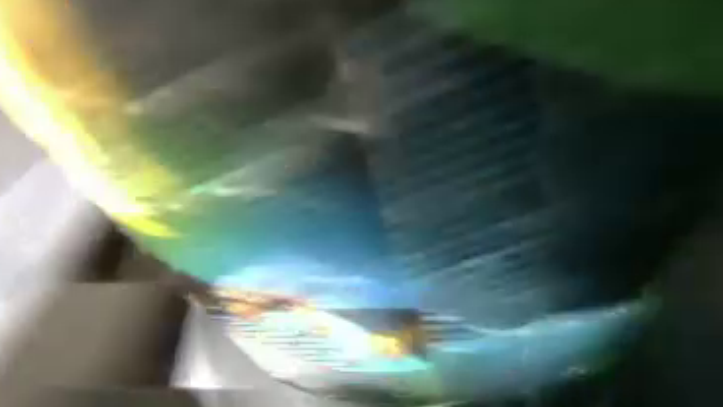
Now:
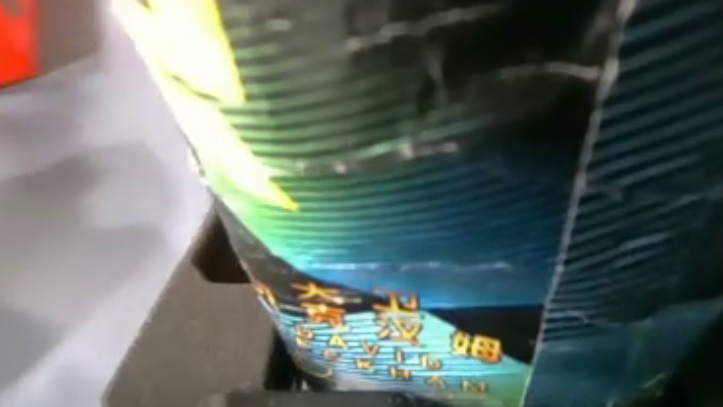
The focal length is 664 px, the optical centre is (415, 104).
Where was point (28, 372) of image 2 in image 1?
out of view
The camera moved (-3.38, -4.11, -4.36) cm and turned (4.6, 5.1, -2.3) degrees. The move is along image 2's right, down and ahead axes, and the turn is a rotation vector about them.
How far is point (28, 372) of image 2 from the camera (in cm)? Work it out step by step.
Match in image 1: out of view, so can't triangulate
Depth by eye ≈ 23.5 cm
